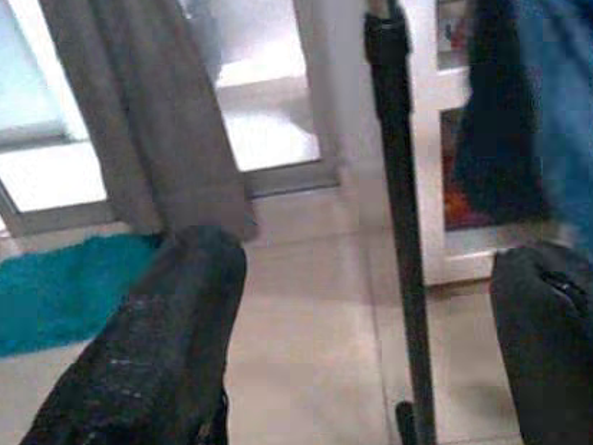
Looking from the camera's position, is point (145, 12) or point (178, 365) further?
point (145, 12)

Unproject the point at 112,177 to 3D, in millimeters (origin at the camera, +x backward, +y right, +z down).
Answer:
(-1275, -402, -99)

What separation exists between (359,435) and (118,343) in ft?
3.223

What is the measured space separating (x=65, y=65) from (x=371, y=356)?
0.813 meters

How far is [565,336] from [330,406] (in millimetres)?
1009

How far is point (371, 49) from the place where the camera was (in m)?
0.401

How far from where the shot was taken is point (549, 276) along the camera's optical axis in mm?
82

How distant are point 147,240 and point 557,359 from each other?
4.986ft

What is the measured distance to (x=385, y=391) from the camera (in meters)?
1.029

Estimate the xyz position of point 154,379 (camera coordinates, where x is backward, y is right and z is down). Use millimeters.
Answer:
(-63, -15, 17)

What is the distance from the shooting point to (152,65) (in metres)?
1.098

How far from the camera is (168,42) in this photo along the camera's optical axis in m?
1.075

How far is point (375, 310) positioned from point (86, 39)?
762 millimetres

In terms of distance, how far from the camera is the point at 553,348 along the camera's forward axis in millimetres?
78

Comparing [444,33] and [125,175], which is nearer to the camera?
[444,33]

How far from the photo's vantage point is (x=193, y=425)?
7.1 cm

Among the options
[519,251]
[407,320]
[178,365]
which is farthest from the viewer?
[407,320]

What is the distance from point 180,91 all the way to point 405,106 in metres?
0.793

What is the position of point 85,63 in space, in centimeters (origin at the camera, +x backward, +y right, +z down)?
(-110.7, -40.1, -30.1)

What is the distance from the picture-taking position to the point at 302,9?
4.015ft

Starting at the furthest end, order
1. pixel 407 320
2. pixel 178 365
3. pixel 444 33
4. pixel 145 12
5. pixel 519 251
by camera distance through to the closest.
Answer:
pixel 145 12 > pixel 444 33 > pixel 407 320 > pixel 519 251 > pixel 178 365

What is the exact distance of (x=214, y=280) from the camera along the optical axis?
0.277ft
